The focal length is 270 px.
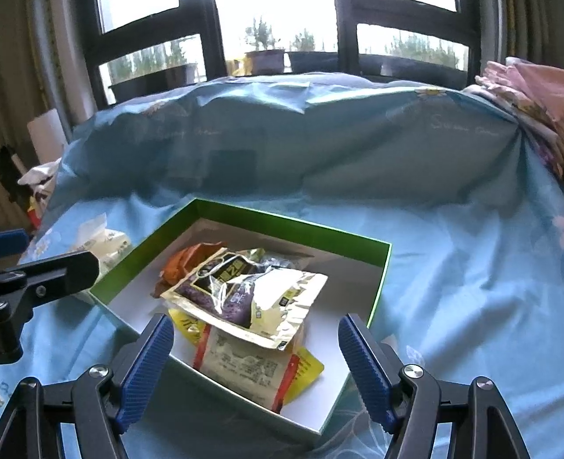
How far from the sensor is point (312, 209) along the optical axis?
446 mm

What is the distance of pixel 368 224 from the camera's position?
0.403m

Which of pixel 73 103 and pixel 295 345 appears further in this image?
pixel 73 103

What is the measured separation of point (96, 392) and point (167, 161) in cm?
55.3

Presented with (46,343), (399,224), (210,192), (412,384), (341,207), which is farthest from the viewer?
(210,192)

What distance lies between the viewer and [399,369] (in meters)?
0.076

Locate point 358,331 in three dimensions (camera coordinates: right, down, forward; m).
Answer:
(0.031, 0.039, 0.099)

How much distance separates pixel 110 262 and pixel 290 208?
11.66 inches

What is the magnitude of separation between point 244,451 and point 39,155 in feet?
4.328

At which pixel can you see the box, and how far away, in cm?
(286, 219), 31.5 cm

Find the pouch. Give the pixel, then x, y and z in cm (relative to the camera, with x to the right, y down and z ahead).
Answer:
[251, 291], at (-2.6, 5.2, 22.3)

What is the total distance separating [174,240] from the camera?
34.8 cm

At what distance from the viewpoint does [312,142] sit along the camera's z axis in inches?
19.29

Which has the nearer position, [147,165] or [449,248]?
[449,248]

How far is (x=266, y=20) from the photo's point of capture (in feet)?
3.078

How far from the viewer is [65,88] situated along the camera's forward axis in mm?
880

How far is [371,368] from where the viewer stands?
7.9 cm

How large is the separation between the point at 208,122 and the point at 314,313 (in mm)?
429

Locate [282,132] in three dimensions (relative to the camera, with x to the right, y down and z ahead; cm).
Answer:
(0.3, -18.4, 49.3)
